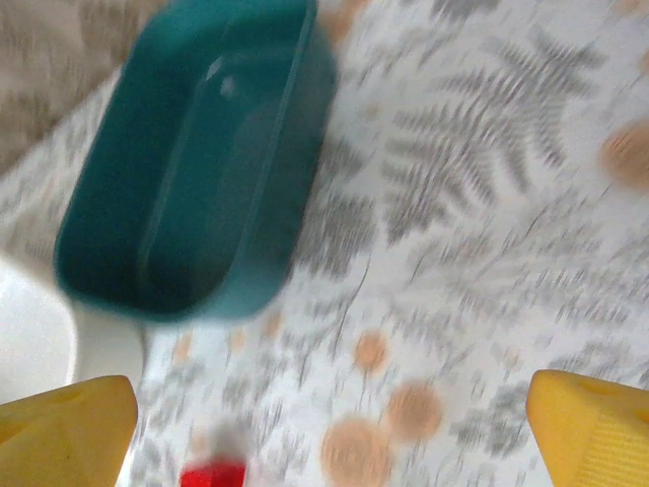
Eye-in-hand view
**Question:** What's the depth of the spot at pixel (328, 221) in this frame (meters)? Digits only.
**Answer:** 0.262

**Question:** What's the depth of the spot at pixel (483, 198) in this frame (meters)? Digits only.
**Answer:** 0.225

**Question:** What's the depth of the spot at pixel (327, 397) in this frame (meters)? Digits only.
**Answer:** 0.227

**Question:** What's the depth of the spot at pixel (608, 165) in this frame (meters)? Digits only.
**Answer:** 0.203

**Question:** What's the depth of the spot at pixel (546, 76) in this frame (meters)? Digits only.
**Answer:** 0.231

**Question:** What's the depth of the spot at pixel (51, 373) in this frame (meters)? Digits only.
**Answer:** 0.324

